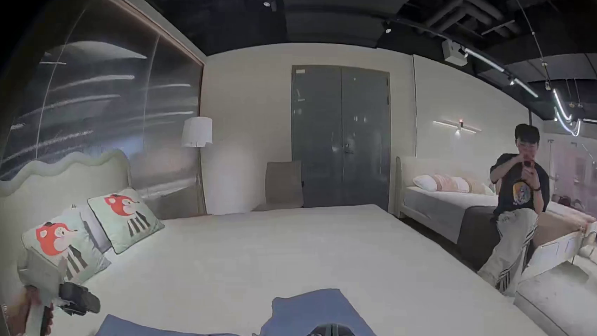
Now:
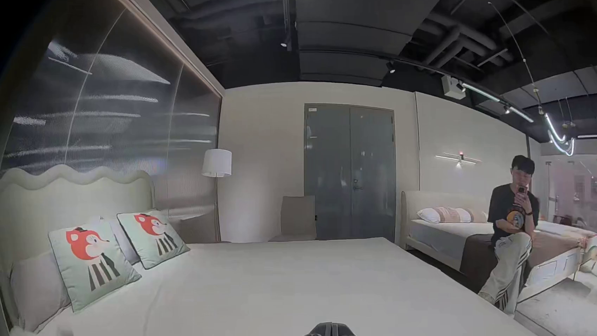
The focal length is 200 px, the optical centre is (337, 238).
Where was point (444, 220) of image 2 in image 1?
[441, 189]
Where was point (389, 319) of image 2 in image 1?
[374, 316]
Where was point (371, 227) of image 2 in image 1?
[364, 194]
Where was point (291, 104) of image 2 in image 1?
[278, 67]
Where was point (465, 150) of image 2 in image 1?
[465, 118]
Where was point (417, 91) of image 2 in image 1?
[416, 54]
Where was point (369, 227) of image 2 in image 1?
[361, 194]
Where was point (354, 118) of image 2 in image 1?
[346, 79]
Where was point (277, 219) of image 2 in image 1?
[264, 188]
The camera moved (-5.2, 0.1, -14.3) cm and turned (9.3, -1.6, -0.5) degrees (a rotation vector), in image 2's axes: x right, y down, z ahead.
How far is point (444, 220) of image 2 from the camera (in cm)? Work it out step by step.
Same point in image 1: (441, 189)
Lens distortion: too large to triangulate
Depth: about 257.2 cm
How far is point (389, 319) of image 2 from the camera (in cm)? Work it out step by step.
Same point in image 1: (374, 316)
Lens distortion: too large to triangulate
Depth: about 48.3 cm
